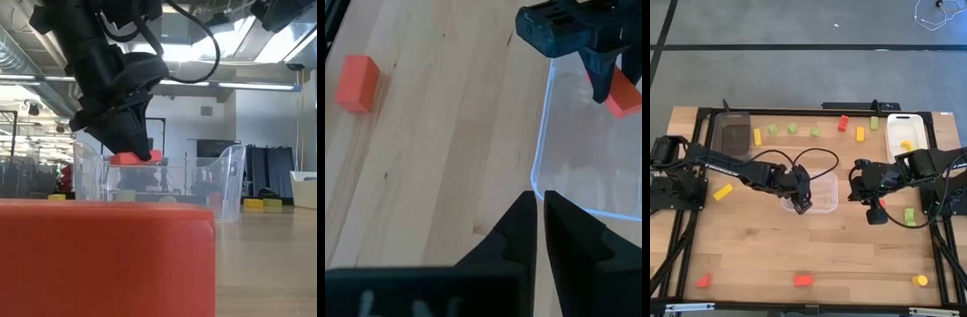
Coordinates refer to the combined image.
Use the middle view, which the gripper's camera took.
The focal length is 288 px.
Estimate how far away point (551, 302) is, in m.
0.30
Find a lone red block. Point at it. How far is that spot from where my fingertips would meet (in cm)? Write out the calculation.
Where the fingertips would meet: at (541, 208), depth ~ 10.9 cm
Lone red block: at (357, 83), depth ~ 33.2 cm
Ahead = object depth - fingertip depth = 33.2 - 10.9 = 22.3 cm
Right of the fingertips ~ -19.4 cm
Down from the fingertips ~ -10.8 cm
Distance = sqrt(ahead**2 + right**2 + down**2) = sqrt(22.3**2 + (-19.4)**2 + (-10.8)**2) = 31.5 cm
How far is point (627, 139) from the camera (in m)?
0.35
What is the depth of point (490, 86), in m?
0.36
